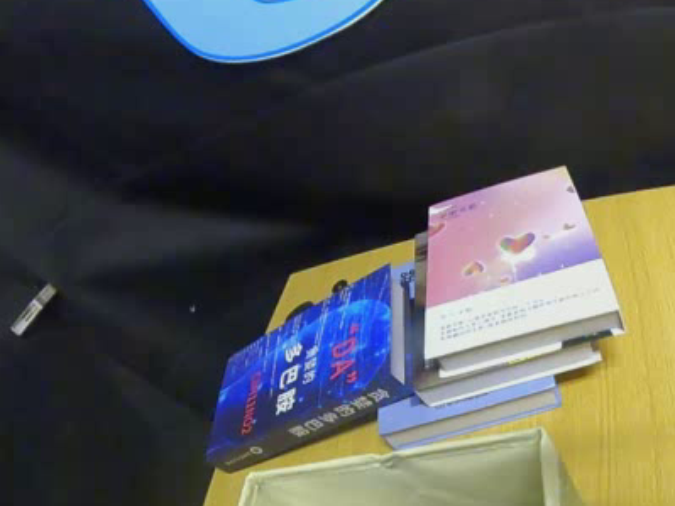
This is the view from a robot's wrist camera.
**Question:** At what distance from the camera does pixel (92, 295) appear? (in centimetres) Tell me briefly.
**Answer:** 98.4cm, roughly.

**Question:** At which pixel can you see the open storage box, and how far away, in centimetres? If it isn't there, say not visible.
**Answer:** (398, 495), 30.0cm

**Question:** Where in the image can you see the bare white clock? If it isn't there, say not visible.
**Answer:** not visible

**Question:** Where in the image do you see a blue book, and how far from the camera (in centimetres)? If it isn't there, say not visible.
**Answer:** (305, 369), 57.0cm

